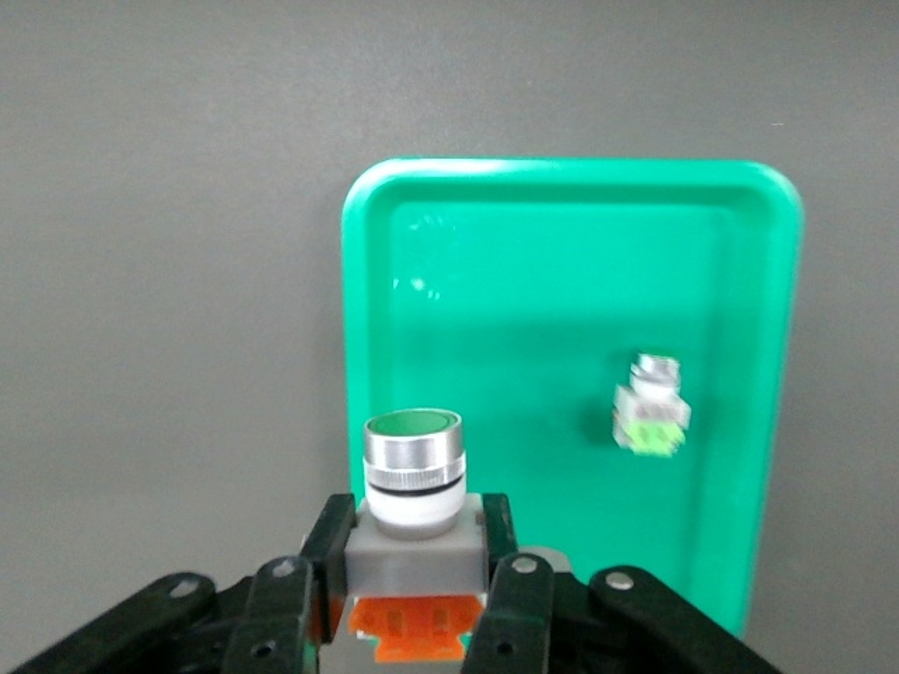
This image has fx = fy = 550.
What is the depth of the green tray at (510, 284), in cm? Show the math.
Actual span ≈ 26.7 cm
Edge pixels: (346, 343), (777, 402)
Apparent span = √((777 − 346)² + (402 − 343)²) = 435 px
Distance from the camera = focal length × actual span / apparent span = 550 × 26.7 / 435 = 33.8 cm
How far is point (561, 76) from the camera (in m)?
0.323
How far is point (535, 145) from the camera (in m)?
0.332
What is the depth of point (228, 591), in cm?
11.7
